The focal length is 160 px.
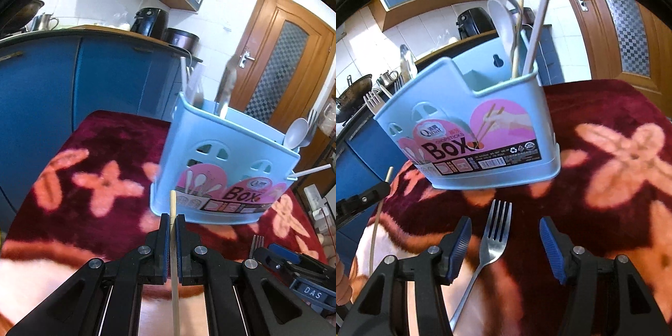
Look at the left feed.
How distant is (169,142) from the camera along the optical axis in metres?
0.17

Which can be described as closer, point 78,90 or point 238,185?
point 238,185

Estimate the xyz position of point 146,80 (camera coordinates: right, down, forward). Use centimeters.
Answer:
(-12.9, -50.7, 82.8)

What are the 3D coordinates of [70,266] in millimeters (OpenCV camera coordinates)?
(-94, 91, 108)

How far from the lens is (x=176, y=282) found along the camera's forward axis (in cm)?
9.5

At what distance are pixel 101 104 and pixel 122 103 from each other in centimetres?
15.0

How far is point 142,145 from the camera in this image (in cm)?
30.8

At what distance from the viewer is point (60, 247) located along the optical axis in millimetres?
119

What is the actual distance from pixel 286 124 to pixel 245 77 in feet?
1.90

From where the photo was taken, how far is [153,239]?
86 millimetres

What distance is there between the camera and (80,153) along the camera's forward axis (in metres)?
0.24

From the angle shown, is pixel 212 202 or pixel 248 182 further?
pixel 212 202

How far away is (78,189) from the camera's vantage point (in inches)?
7.46

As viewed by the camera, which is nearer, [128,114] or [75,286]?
[75,286]

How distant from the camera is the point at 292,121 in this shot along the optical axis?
1.11 meters

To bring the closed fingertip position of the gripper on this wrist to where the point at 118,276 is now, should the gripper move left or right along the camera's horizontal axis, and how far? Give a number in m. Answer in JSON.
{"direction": "left", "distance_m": 0.026}

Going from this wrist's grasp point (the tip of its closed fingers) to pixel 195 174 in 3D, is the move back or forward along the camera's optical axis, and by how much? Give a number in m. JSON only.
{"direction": "forward", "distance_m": 0.025}

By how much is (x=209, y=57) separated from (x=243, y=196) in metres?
1.53

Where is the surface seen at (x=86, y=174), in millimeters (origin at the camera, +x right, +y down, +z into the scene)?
(-120, 8, 213)

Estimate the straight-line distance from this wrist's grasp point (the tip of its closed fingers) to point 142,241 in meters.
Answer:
0.06

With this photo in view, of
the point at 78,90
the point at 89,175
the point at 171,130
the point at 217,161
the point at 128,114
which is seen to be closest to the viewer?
the point at 217,161

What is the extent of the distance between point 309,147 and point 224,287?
1.42 m

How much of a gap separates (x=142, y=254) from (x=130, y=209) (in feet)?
0.42

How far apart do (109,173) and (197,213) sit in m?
0.14

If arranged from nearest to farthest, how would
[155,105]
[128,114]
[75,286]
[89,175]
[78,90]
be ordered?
[75,286], [89,175], [128,114], [78,90], [155,105]

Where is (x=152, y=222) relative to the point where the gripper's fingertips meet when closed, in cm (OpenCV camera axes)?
(-2.5, 2.4, 6.0)

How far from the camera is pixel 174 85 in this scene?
116.3 centimetres
